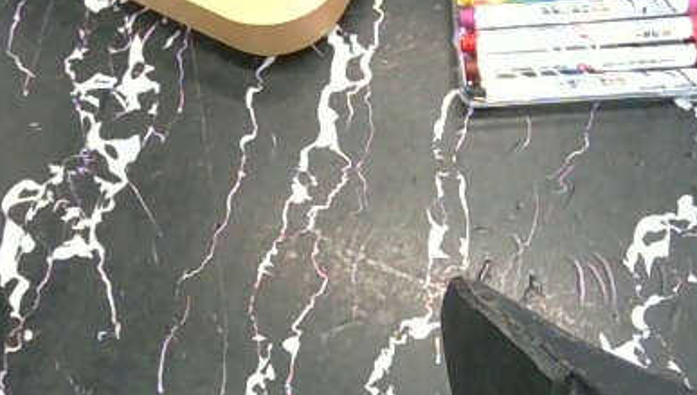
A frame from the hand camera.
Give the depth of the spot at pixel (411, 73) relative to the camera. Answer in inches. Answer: 14.8
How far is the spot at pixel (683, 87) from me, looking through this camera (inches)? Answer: 14.1
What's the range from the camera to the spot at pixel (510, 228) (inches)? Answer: 14.1
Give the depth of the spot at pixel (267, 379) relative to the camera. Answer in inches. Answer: 13.5
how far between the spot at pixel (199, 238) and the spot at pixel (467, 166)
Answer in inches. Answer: 5.0
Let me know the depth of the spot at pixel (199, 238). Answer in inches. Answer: 14.1
